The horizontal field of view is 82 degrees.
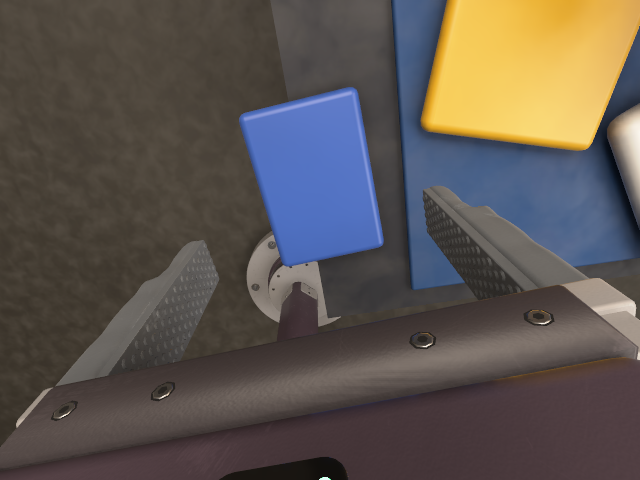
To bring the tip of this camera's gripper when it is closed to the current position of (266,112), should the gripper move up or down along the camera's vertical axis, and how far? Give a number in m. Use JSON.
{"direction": "up", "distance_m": 0.090}

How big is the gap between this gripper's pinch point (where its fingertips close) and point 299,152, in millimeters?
111

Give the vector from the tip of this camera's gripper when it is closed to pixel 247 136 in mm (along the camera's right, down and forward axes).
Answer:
(-52, -75, 85)

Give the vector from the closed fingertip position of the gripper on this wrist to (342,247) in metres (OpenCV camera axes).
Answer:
(0.021, 0.008, 0.122)

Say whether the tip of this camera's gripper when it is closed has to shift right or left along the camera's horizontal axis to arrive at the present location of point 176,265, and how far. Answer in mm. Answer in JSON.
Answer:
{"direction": "left", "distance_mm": 61}

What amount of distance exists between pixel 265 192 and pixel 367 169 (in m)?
0.081

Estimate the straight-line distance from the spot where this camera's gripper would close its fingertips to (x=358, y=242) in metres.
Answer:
0.125

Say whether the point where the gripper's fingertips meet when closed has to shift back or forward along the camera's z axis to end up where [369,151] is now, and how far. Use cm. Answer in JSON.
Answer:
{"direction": "forward", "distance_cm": 10.2}

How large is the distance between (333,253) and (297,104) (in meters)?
0.121

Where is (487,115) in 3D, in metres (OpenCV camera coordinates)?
(0.118, -0.088, 0.258)

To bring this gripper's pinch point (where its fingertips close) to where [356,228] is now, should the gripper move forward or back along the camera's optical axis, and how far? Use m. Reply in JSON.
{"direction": "forward", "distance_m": 0.115}

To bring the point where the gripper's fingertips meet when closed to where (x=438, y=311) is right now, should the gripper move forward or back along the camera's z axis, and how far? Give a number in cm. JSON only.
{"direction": "back", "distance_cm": 11.3}

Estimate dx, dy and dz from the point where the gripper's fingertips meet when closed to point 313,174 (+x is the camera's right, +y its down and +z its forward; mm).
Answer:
(-3, -49, 97)

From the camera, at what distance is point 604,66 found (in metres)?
0.247

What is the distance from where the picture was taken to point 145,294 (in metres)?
0.139

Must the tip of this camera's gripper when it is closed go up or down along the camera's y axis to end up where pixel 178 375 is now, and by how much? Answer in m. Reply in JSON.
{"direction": "down", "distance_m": 0.029}

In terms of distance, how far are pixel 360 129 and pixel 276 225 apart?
3.92 inches

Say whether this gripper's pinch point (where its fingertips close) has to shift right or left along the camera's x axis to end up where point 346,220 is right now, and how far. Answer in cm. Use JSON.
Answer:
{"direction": "right", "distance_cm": 2.4}

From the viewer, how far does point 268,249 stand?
1.094 meters

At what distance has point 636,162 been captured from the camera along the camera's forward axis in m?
0.266
